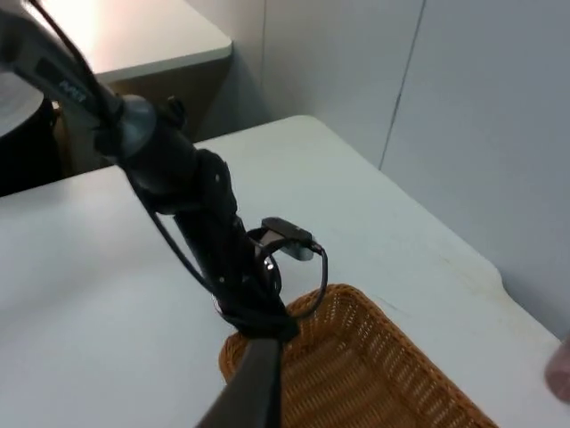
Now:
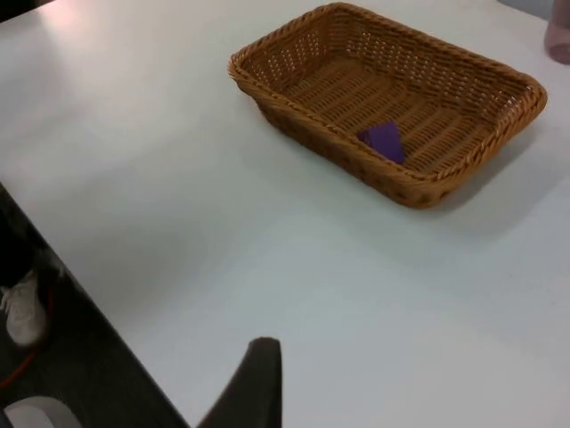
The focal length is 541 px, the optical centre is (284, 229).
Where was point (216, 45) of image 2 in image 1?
hidden
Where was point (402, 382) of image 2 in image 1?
out of view
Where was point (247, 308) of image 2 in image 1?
out of view
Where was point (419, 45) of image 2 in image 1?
[418, 367]
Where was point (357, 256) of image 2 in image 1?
out of view
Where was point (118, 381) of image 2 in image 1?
out of view
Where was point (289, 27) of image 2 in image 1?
[294, 307]
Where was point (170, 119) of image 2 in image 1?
[155, 377]
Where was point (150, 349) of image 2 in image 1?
out of view
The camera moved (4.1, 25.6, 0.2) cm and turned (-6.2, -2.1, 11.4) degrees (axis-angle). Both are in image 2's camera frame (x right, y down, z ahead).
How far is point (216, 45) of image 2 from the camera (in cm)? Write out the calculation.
Same point in image 1: hidden, so can't triangulate
Estimated depth ≈ 75.2 cm
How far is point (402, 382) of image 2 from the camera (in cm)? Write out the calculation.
Same point in image 1: out of view, so can't triangulate
Estimated depth ≈ 40.8 cm
